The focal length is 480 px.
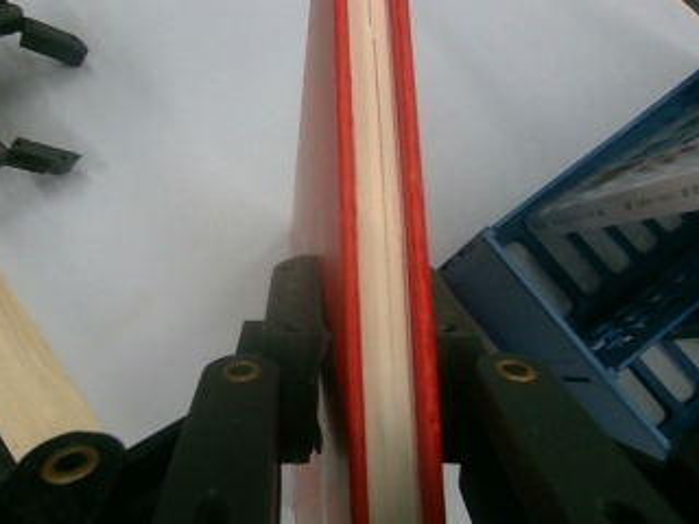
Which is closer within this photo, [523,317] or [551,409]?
[551,409]

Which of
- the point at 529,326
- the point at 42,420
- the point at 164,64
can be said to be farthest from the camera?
the point at 164,64

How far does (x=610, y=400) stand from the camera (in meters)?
0.23

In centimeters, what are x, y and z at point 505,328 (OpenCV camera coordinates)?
(8.8, 3.8, 27.9)

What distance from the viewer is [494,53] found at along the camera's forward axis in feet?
1.17

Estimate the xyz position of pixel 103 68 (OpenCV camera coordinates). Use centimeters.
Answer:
(-18.2, -14.3, 33.4)

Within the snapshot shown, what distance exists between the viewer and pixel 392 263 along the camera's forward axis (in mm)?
73

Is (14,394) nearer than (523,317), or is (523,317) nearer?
(523,317)

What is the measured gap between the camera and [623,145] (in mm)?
266

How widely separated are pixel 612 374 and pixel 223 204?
241mm

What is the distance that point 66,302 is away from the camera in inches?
11.68

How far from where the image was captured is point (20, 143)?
0.902 feet

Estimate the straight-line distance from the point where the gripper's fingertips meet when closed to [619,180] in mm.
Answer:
199

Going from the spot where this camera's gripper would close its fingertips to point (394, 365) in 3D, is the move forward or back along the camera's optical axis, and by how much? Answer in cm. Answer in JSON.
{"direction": "back", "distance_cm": 4.3}

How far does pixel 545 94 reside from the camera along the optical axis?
0.35 m

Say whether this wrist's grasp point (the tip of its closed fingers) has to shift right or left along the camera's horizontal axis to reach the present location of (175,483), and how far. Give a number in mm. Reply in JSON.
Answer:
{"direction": "left", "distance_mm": 16}

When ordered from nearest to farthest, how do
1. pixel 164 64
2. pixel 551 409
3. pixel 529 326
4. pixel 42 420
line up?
pixel 551 409
pixel 529 326
pixel 42 420
pixel 164 64

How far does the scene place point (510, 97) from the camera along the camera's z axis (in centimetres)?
34.8

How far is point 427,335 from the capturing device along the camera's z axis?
0.233 ft

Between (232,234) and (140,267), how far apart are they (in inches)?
2.55

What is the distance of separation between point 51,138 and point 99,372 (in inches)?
6.72

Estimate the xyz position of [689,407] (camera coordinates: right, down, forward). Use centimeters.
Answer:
(20.5, 8.8, 30.7)

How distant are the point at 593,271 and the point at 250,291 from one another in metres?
0.22

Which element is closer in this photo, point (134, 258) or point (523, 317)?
point (523, 317)

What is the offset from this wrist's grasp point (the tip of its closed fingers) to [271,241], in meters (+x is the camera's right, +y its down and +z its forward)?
(-0.050, -0.020, 0.202)

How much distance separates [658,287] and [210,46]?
332 millimetres

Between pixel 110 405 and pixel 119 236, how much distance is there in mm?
110
